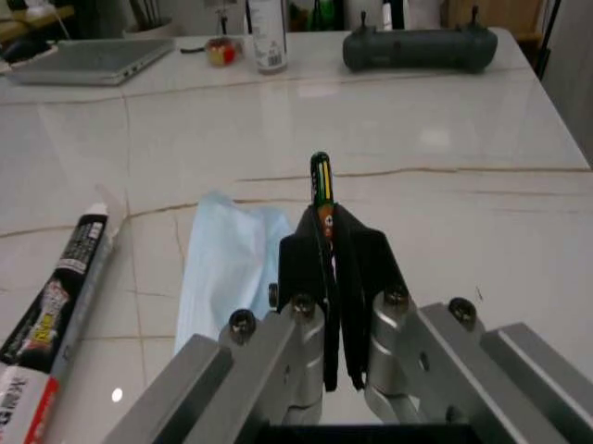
Prompt: How far back from the lens is the green-and-black battery at column 321, row 181? Reply in plain English.
Response: Looks like 142 mm.

Prompt: How far back from the lens is the light-blue mask at column 222, row 258? Reply in plain English.
Response: Looks like 181 mm.

Prompt: How far back from the lens is the spot at pixel column 454, row 215? Reply in plain English.
Response: Looks like 261 mm.

Prompt: How far back from the lens is the spot at pixel column 93, row 77? Reply in plain English.
Response: Looks like 587 mm.

